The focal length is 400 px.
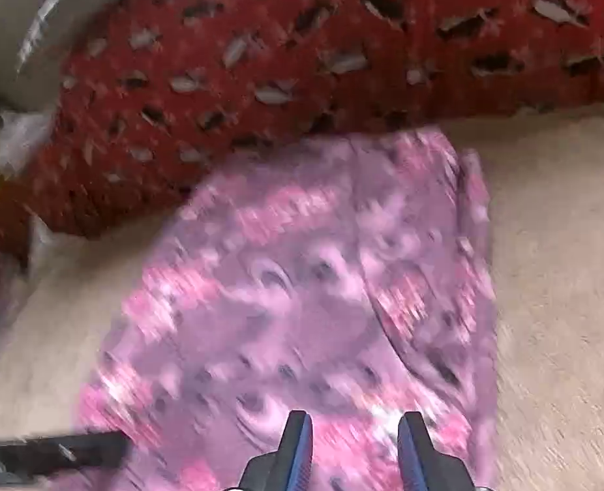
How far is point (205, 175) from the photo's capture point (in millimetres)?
514

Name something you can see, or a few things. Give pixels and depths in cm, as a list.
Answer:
- garment (289, 315): 18.6 cm

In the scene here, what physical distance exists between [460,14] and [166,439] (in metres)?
0.375

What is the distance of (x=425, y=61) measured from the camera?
333mm

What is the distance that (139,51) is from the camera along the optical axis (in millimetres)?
415

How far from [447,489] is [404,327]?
0.302ft

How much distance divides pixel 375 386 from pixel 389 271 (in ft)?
0.186

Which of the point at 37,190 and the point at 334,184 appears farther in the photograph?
the point at 37,190

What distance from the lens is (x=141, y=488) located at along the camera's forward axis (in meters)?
0.151

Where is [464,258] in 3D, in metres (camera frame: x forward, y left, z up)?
(0.185, -0.079, -0.005)

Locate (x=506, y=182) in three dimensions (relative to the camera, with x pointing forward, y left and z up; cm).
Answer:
(22.8, -12.5, 4.3)

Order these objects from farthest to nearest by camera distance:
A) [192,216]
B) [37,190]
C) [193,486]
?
[37,190] > [192,216] > [193,486]

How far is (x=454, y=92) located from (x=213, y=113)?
26.3 cm

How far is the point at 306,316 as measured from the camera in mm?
182

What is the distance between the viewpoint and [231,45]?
383mm

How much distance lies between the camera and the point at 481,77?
32.3cm

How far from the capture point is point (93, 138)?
0.530 m

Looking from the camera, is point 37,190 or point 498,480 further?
point 37,190
